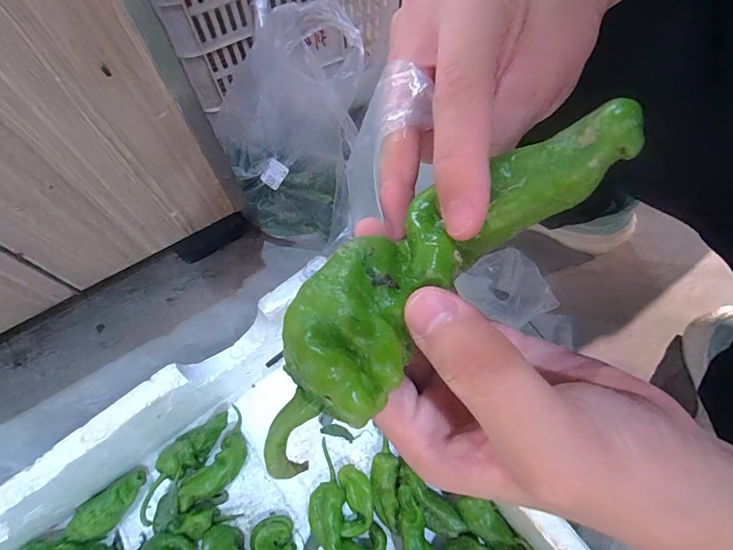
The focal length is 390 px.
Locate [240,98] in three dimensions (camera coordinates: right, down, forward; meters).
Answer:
(-0.177, -0.247, 0.544)

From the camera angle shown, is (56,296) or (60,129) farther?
(56,296)

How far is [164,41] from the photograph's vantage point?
520 mm

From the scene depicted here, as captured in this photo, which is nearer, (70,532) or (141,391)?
(141,391)

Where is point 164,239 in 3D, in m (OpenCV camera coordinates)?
(-0.278, -0.049, 0.534)

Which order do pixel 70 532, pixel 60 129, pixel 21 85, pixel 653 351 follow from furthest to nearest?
pixel 653 351, pixel 70 532, pixel 60 129, pixel 21 85

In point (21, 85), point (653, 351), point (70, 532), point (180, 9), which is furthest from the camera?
point (653, 351)

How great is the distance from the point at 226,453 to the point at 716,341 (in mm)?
642

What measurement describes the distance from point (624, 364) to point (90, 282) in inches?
30.27

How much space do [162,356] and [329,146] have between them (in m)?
0.398

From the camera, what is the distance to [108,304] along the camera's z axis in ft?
2.050

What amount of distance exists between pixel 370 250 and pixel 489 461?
7.7cm

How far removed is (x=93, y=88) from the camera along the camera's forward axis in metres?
0.346

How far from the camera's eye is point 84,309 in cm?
62.1

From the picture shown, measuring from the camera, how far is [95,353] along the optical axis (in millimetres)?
590

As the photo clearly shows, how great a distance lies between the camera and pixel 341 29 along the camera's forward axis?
46.5 centimetres

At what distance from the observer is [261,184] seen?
591 mm

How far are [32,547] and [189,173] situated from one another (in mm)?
460

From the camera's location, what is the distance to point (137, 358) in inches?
22.99

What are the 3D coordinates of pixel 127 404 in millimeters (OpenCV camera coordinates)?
(-240, 129, 390)

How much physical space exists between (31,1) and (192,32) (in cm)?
27.6

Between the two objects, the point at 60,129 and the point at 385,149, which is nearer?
the point at 385,149

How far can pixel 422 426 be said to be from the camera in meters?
0.141
